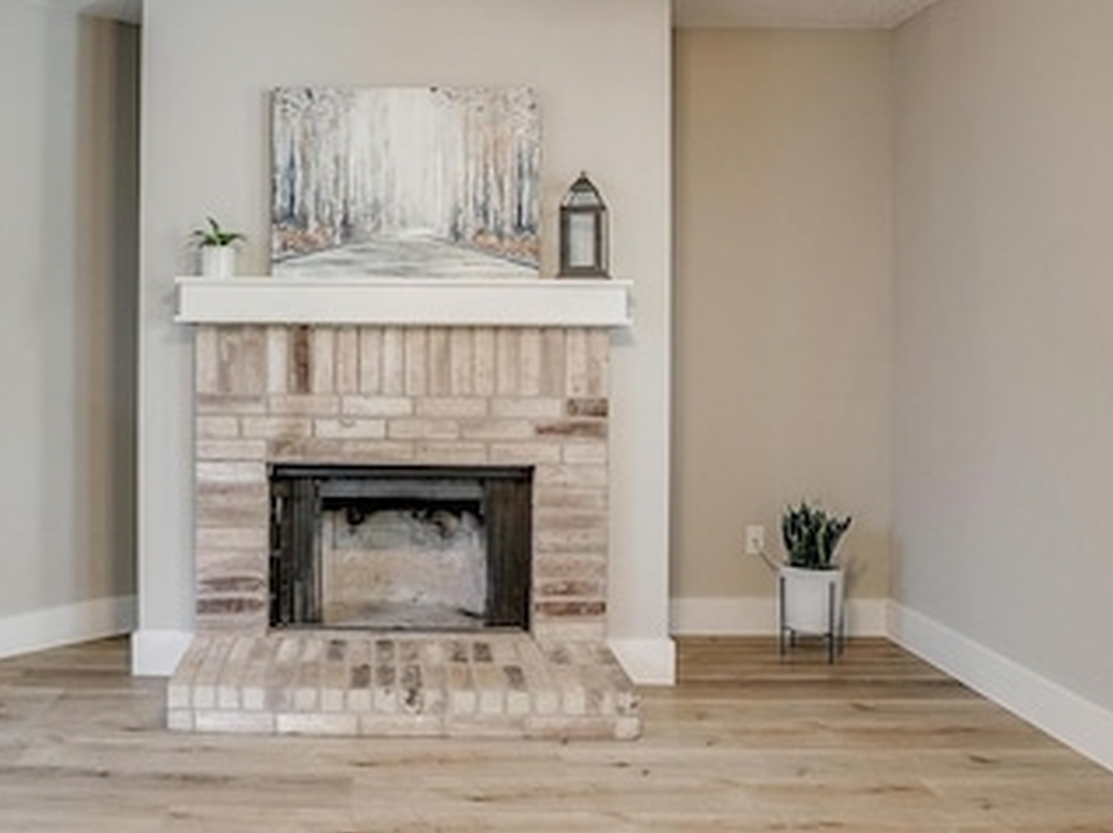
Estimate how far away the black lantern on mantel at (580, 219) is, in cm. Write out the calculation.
Opposite edges: (583, 173), (583, 277)
Actual size ≈ 36.3 cm
Size in the image = 277 - 173 = 104 px
Focal length ≈ 1080 px
Depth = focal length · actual size / size in the image = 1080 · 36.3 / 104 = 377.0 cm
